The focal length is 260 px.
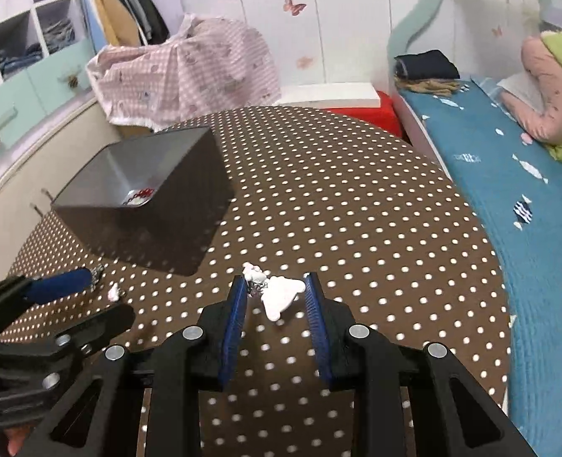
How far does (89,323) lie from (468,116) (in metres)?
1.28

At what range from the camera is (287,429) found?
0.10 m

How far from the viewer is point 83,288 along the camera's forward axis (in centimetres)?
15.9

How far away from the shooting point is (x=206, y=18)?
1.04 meters

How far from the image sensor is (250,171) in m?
0.25

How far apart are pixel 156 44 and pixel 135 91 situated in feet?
1.93

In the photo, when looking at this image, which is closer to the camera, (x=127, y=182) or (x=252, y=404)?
(x=252, y=404)

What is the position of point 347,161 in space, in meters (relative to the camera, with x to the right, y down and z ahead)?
(0.064, -0.064, 0.238)

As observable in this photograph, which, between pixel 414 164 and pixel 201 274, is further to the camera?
pixel 414 164

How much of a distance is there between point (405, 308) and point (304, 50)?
1519 mm

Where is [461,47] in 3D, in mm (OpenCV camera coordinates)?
(1067, -1039, 949)

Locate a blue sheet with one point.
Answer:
(530, 203)

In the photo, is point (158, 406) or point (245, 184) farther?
point (245, 184)

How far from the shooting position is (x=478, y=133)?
73.5 centimetres

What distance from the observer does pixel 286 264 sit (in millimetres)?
173

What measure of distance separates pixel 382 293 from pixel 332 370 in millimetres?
91

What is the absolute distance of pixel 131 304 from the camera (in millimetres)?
168

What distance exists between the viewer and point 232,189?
22.1 cm
